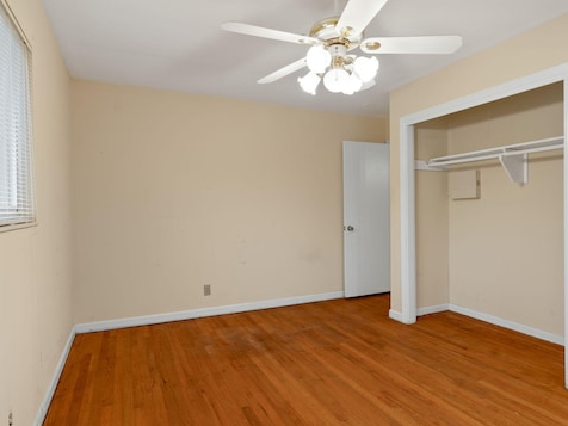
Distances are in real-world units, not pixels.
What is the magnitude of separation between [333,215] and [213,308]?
6.22 feet

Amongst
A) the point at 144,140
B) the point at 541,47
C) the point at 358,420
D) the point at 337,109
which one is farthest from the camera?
the point at 337,109

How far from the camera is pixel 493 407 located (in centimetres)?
215

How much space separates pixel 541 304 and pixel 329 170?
2.69m

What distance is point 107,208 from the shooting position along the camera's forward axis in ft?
12.1

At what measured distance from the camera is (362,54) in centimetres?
297

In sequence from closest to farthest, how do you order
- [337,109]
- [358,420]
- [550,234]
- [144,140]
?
1. [358,420]
2. [550,234]
3. [144,140]
4. [337,109]

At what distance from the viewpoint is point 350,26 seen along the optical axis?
5.72ft

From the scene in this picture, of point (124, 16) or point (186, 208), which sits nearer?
point (124, 16)

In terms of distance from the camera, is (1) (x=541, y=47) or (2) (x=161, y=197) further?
(2) (x=161, y=197)

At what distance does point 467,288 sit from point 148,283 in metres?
3.40

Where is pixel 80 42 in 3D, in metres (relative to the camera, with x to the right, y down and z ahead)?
(-1.52, -1.28, 2.80)

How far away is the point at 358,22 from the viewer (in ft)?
5.57

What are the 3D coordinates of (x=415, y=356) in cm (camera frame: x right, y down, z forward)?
(106, 115, 291)

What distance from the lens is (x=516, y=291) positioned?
3.44 meters

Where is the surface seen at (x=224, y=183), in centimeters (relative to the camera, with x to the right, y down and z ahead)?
(-66, -34, 418)

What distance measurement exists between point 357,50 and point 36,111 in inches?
89.8

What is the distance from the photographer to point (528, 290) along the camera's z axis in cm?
334

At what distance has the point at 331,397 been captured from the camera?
2312 millimetres

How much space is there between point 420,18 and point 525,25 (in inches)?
31.6

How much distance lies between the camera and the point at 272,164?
444 centimetres

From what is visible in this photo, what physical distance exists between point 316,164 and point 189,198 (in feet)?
5.49
